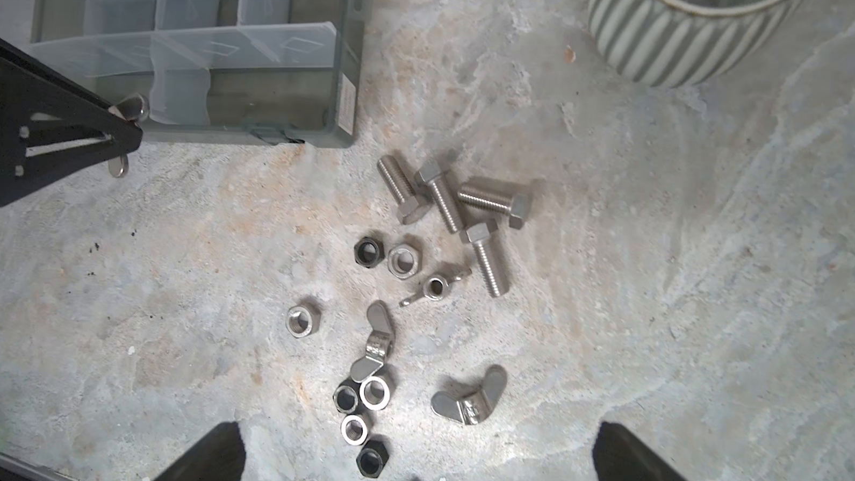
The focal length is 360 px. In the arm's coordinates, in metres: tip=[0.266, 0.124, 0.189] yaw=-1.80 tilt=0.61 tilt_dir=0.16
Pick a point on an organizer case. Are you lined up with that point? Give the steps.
Organizer case: pixel (349, 57)
Going straight down, the gripper lands at: (473, 333)
Error right in the image ≈ -0.082 m
Error up in the image ≈ 0.187 m
Image right, in the arm's axes = (cos(yaw), sin(yaw)) = (cos(-1.80), sin(-1.80)) = (-0.227, -0.974)
Image up, in the arm's axes = (-sin(yaw), cos(yaw)) = (0.974, -0.227)
Move = error right · image right + error up · image up = -0.082 · (-0.227, -0.974) + 0.187 · (0.974, -0.227) = (0.201, 0.037) m
Target = tip + move = (0.266, 0.124) + (0.201, 0.037) = (0.467, 0.161) m
Distance to move = √(0.201² + 0.037²) = 0.204 m
Lined up (within 0.02 m)? 0.204 ≥ 0.02, so no
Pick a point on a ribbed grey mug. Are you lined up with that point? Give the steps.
Ribbed grey mug: pixel (701, 30)
Going straight down, the gripper lands at: (473, 333)
Error right in the image ≈ 0.120 m
Error up in the image ≈ 0.151 m
Image right, in the arm's axes = (cos(yaw), sin(yaw)) = (cos(-1.80), sin(-1.80)) = (-0.227, -0.974)
Image up, in the arm's axes = (-sin(yaw), cos(yaw)) = (0.974, -0.227)
Move = error right · image right + error up · image up = 0.120 · (-0.227, -0.974) + 0.151 · (0.974, -0.227) = (0.120, -0.151) m
Target = tip + move = (0.266, 0.124) + (0.120, -0.151) = (0.386, -0.027) m
Distance to move = √(0.120² + (-0.151)²) = 0.193 m
Lined up (within 0.02 m)? 0.193 ≥ 0.02, so no
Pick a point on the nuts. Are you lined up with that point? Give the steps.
Nuts: pixel (365, 393)
Going straight down, the gripper lands at: (473, 333)
Error right in the image ≈ -0.081 m
Error up in the image ≈ -0.041 m
Image right, in the arm's axes = (cos(yaw), sin(yaw)) = (cos(-1.80), sin(-1.80)) = (-0.227, -0.974)
Image up, in the arm's axes = (-sin(yaw), cos(yaw)) = (0.974, -0.227)
Move = error right · image right + error up · image up = -0.081 · (-0.227, -0.974) + (-0.041) · (0.974, -0.227) = (-0.022, 0.088) m
Target = tip + move = (0.266, 0.124) + (-0.022, 0.088) = (0.244, 0.212) m
Distance to move = √((-0.022)² + 0.088²) = 0.091 m
Lined up (within 0.02 m)? 0.091 ≥ 0.02, so no
